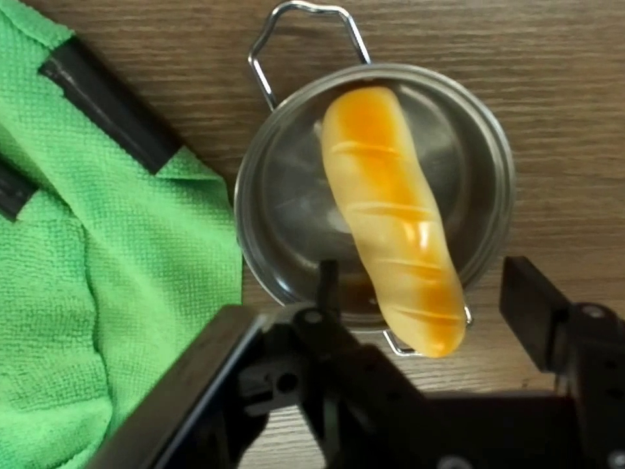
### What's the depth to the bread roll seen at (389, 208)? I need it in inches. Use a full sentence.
Measured from the camera, the bread roll seen at (389, 208) is 6.3 inches away.

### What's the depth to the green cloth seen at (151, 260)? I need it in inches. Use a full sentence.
Measured from the camera, the green cloth seen at (151, 260) is 7.4 inches away.

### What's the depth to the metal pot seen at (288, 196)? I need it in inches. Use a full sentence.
Measured from the camera, the metal pot seen at (288, 196) is 7.5 inches away.

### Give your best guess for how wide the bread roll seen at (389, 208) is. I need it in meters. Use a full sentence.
Width-wise, the bread roll seen at (389, 208) comes in at 0.032 meters.

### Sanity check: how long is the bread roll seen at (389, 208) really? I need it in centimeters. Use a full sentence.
The maximum extent of the bread roll seen at (389, 208) is roughly 9.7 centimeters.

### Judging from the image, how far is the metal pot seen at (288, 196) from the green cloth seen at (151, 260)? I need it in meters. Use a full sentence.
Measured in 3D, the distance from the metal pot seen at (288, 196) to the green cloth seen at (151, 260) is 0.060 meters.

